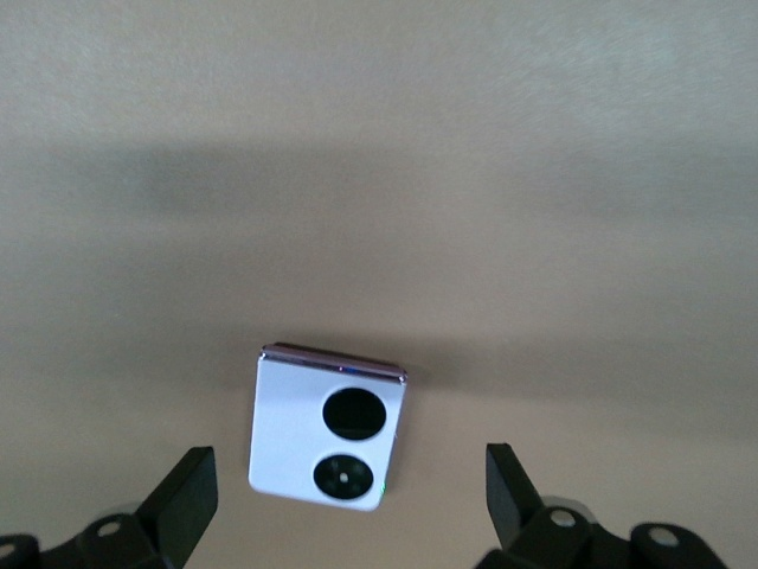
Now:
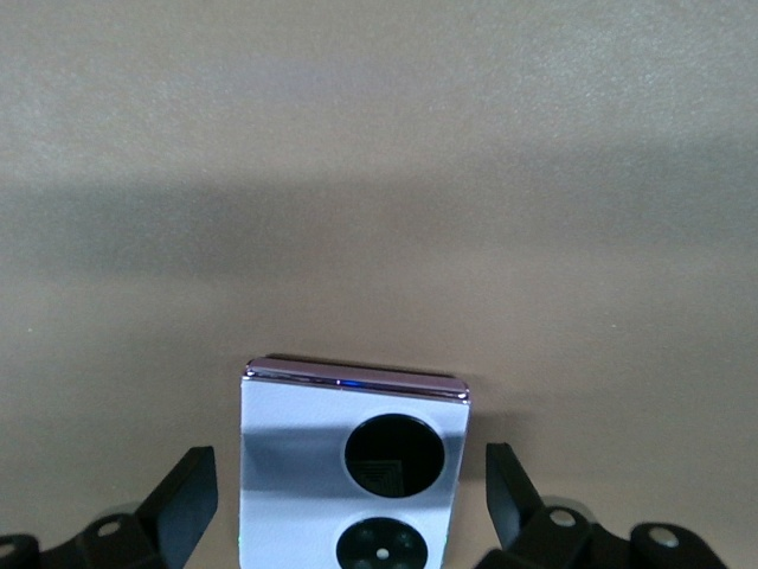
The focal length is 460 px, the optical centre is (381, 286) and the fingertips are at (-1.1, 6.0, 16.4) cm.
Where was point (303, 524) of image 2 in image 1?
[292, 456]
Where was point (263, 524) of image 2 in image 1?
[266, 455]
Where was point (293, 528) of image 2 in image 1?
[285, 458]
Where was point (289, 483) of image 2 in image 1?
[285, 429]
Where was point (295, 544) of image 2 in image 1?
[286, 470]
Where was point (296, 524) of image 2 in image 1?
[288, 456]
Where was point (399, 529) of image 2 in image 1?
[355, 461]
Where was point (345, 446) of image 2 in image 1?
[322, 406]
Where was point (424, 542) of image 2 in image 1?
[371, 470]
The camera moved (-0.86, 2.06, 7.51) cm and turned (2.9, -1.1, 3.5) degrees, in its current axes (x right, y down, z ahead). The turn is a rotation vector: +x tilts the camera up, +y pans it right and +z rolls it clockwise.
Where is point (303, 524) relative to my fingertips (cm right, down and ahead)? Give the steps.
Match in image 1: (292, 456)
Lens distortion: small
Without the rotation = (292, 456) rotated by (-2.9, 1.1, -3.5) degrees = (311, 487)
Shift in y = 487 − 524 = -37 px
Pixels from centre = 487 − 286 = 201 px
Depth = (focal length × move down − pixels from centre × move ahead) ÷ shift = (460 × 2.06 − 201 × 7.51) ÷ (-37) = (947.6 − 1509.51) ÷ (-37) = -561.91 ÷ (-37) = 15.2 cm
Right of the camera = (x − centre x) × depth ÷ focal length = (303 − 381) × 15.2 ÷ 460 = -2.6 cm
Down from the camera = (y − centre y) × depth ÷ focal length = (524 − 286) × 15.2 ÷ 460 = 7.9 cm
From the fingertips = (right, down, depth) − fingertips = (-2.6, 7.9, 15.2) − (-1.1, 6.0, 16.4) = (-1.5, 1.9, -1.2) cm
Between the fingers? maybe
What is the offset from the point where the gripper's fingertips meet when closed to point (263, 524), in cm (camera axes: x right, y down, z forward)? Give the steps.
Match in image 1: (266, 455)
Lens distortion: small
Without the rotation = (266, 455) rotated by (-2.9, 1.1, -3.5) degrees = (284, 488)
Shift in y = 488 − 524 = -36 px
Pixels from centre = 488 − 286 = 202 px
Depth = (focal length × move down − pixels from centre × move ahead) ÷ shift = (460 × 2.06 − 202 × 7.51) ÷ (-36) = (947.6 − 1517.02) ÷ (-36) = -569.42 ÷ (-36) = 15.8 cm
Right of the camera = (x − centre x) × depth ÷ focal length = (263 − 381) × 15.8 ÷ 460 = -4.1 cm
Down from the camera = (y − centre y) × depth ÷ focal length = (524 − 286) × 15.8 ÷ 460 = 8.2 cm
From the fingertips = (right, down, depth) − fingertips = (-4.1, 8.2, 15.8) − (-1.1, 6.0, 16.4) = (-3.0, 2.2, -0.6) cm
Between the fingers? no
